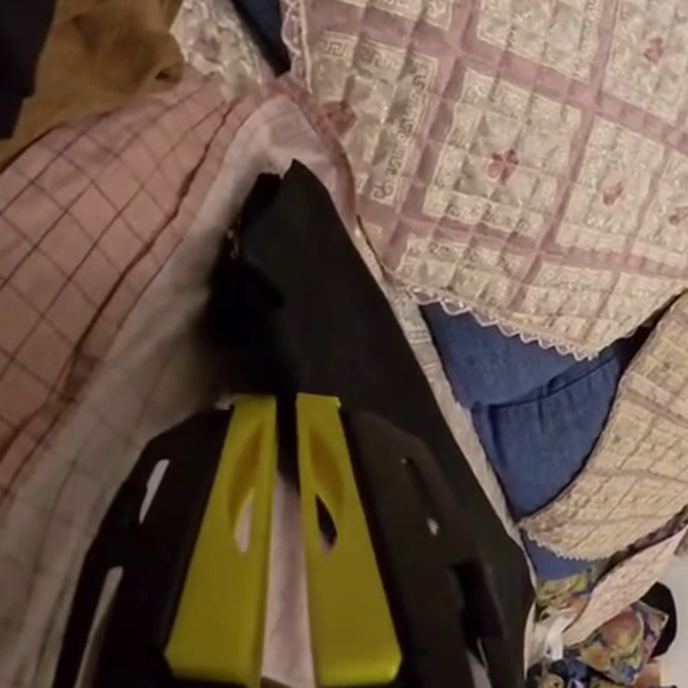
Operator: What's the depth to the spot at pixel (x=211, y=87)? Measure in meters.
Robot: 0.296m from the camera.
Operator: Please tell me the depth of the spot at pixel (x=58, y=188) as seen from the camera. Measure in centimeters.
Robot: Roughly 17.1cm from the viewpoint.
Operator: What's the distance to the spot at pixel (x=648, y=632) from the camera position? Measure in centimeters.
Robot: It's 206.2cm away.
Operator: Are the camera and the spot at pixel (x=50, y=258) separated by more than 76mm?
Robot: yep
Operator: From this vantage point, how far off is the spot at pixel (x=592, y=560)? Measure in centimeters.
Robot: Depth: 133.0cm.
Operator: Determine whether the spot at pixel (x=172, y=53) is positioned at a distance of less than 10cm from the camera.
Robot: nope
